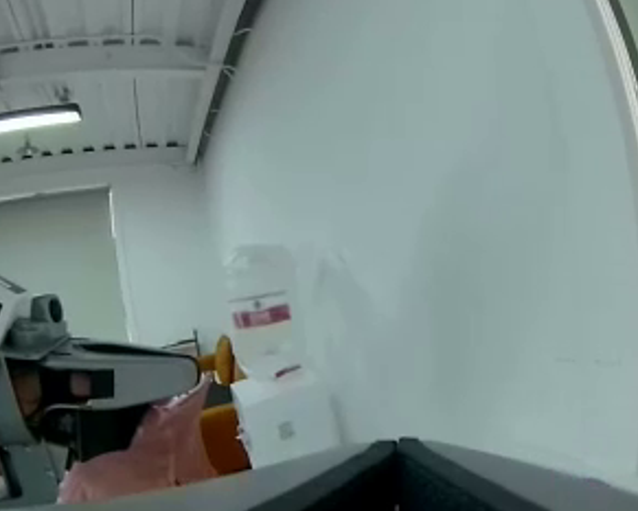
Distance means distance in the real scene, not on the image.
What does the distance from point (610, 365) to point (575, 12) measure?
1.883 feet

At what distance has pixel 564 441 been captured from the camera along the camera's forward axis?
0.434 m

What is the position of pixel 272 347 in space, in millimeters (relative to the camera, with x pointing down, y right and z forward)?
(323, -169, 1166)

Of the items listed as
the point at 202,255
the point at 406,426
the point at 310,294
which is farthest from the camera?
the point at 202,255

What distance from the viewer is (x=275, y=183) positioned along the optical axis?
1631 millimetres

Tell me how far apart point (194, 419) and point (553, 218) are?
1423mm

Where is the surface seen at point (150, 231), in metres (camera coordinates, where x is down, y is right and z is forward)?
(-0.292, -1.995, 3.873)

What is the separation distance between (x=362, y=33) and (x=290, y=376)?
114.0 centimetres

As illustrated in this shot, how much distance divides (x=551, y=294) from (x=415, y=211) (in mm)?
378

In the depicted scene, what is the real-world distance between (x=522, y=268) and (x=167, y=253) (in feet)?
13.140

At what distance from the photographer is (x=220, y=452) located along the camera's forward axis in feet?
4.807

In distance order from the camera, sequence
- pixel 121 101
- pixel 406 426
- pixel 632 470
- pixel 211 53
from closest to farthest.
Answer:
pixel 632 470, pixel 406 426, pixel 211 53, pixel 121 101

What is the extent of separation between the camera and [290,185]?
1456 mm

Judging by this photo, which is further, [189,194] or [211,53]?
[189,194]

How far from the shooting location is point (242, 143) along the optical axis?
2.163m

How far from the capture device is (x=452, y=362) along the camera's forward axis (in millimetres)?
685

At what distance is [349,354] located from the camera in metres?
1.129

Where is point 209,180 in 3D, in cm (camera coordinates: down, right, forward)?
(-78.9, -117.7, 355.4)

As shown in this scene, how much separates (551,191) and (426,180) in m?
0.305

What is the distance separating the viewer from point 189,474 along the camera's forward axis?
1192mm

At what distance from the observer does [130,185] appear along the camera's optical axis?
3855 millimetres

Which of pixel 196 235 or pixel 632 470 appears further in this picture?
pixel 196 235
